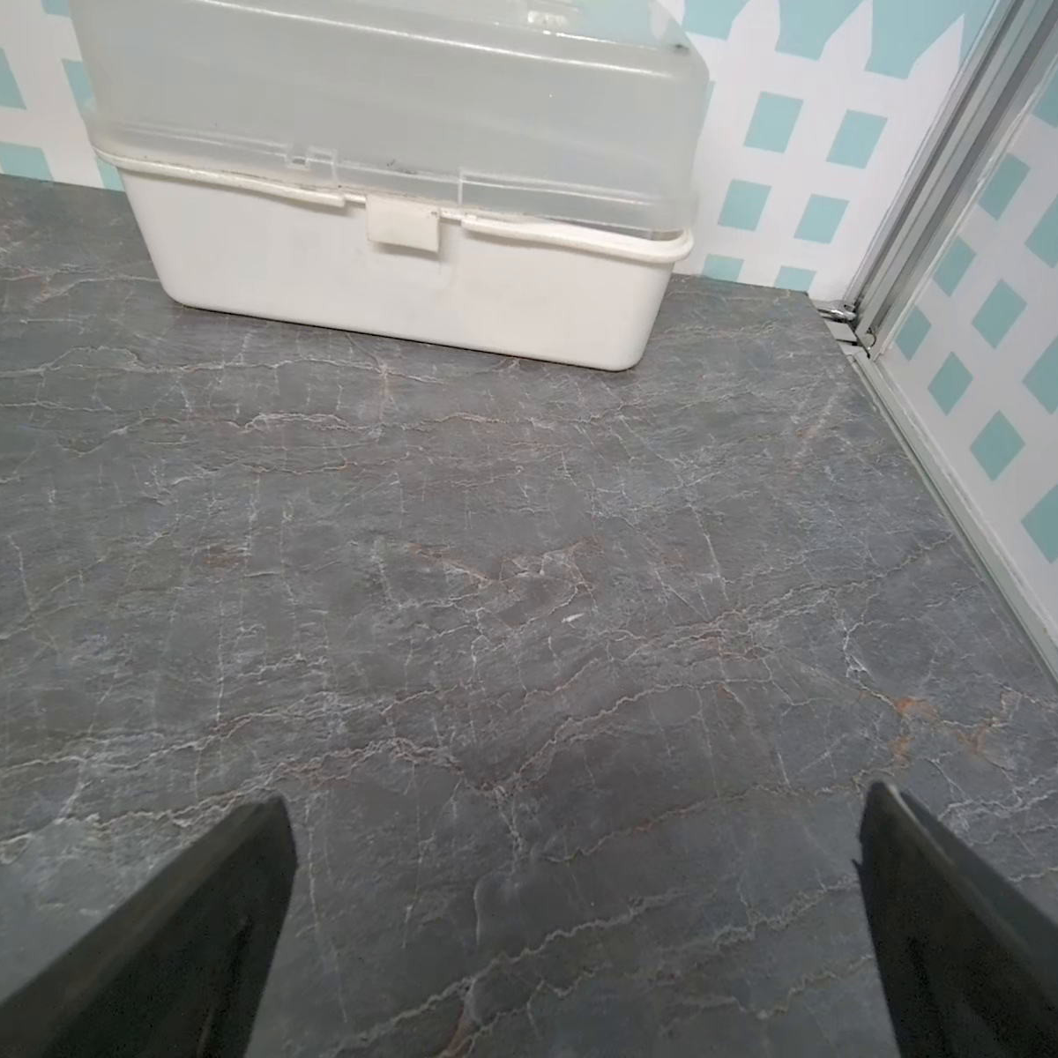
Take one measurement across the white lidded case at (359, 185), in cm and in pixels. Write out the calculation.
True size ≈ 24.9 cm
Edge pixels: (125, 185), (694, 185)
Size in pixels = 694 - 125 = 569 px
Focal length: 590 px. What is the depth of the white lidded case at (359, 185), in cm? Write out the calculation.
Distance from the camera = focal length × true size / size in pixels = 590 × 24.9 / 569 = 25.8 cm
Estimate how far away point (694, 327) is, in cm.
38.0
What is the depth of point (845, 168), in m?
0.417
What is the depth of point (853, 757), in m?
0.207
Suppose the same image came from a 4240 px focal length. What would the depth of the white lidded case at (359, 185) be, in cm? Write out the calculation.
Distance from the camera = focal length × true size / size in pixels = 4240 × 24.9 / 569 = 185.5 cm
